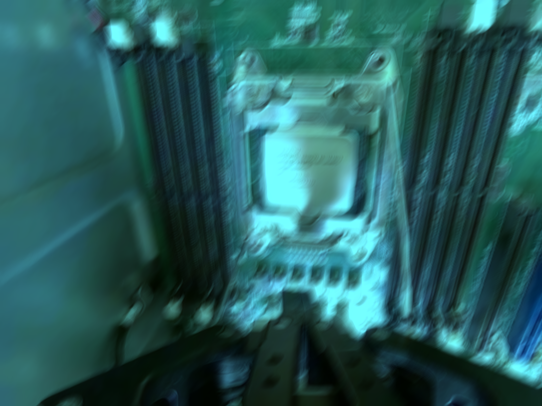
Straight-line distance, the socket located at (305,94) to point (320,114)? 0.01 meters
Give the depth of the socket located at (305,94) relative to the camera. 0.14 meters
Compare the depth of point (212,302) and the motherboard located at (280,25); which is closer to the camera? the motherboard located at (280,25)
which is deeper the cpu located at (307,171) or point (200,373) the cpu located at (307,171)
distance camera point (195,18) 0.14 meters
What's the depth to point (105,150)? 0.16 meters
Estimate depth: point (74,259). 0.14 meters
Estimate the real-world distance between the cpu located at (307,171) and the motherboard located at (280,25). 0.06 meters
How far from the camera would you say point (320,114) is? 0.14 meters
